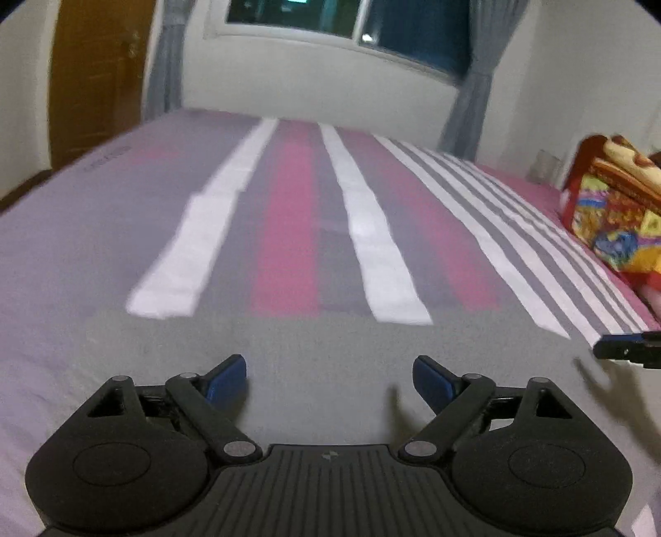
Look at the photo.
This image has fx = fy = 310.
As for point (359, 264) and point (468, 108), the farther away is point (468, 108).
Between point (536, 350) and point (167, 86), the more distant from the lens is point (167, 86).
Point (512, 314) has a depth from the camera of 27 cm.
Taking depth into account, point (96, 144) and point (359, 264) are 219 cm apart.
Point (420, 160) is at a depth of 74 cm.
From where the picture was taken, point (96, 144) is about 146 cm away.
